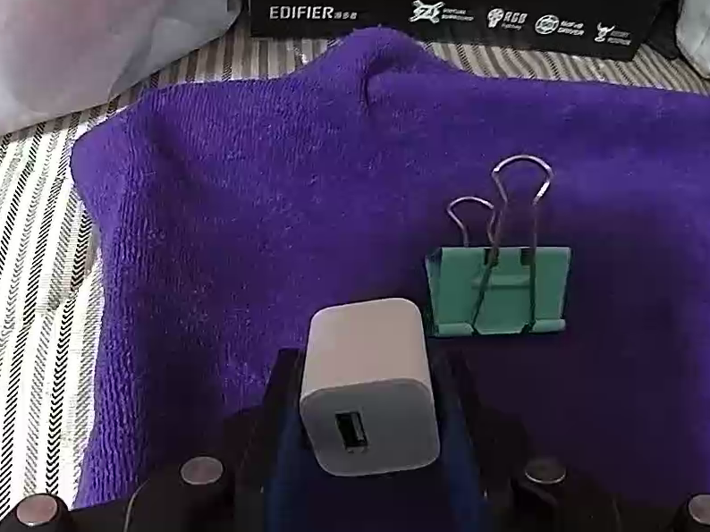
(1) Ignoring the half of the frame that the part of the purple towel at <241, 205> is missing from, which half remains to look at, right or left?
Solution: Left.
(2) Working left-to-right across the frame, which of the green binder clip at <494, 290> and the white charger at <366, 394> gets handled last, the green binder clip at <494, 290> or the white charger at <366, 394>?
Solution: The green binder clip.
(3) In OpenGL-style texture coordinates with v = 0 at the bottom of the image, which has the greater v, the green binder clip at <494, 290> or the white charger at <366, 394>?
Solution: The green binder clip.
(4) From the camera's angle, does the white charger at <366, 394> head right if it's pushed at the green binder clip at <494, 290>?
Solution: Yes.
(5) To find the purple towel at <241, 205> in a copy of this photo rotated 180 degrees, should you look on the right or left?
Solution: Right.
